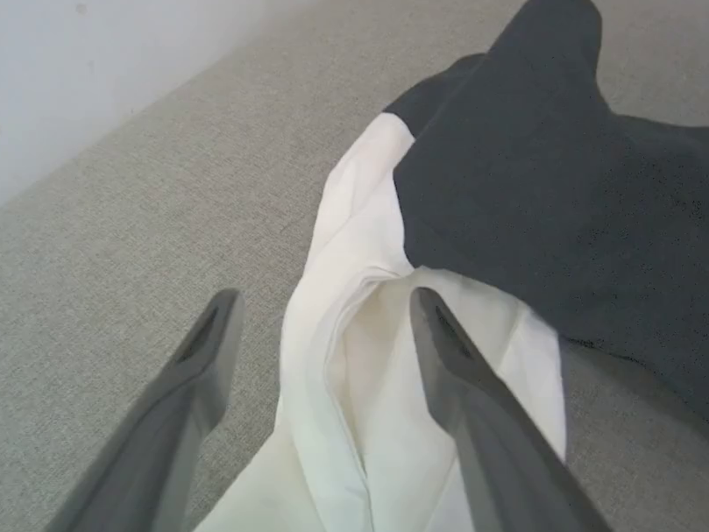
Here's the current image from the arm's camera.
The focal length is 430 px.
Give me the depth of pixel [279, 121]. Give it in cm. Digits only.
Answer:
30.8
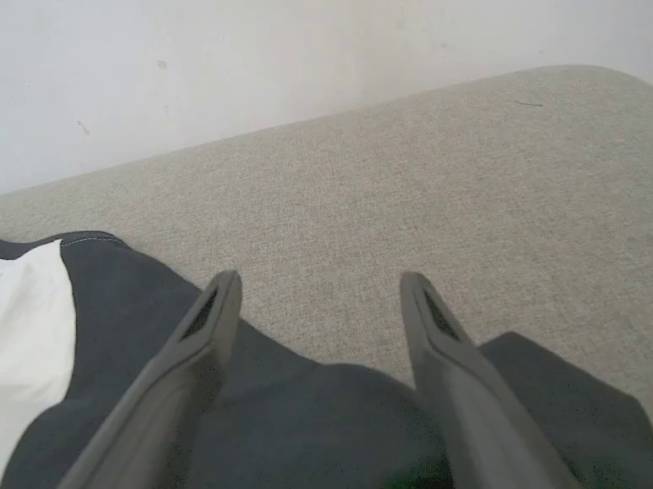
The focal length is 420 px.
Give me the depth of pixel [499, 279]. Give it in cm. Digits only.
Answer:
20.2
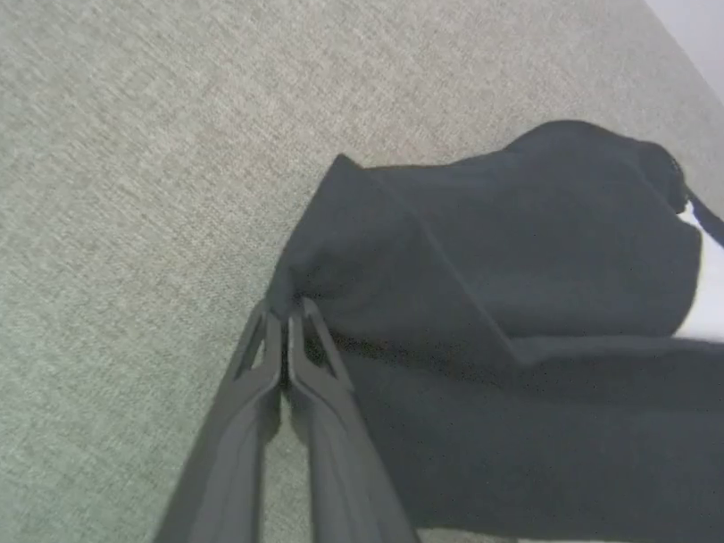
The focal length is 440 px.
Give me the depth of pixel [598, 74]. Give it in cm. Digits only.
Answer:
22.7
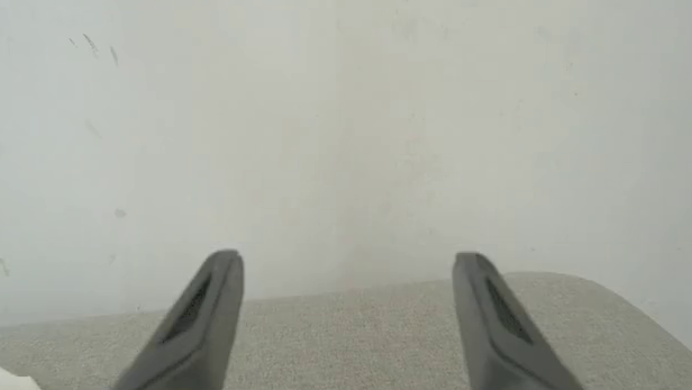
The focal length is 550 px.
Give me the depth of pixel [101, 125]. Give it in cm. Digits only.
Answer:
51.1
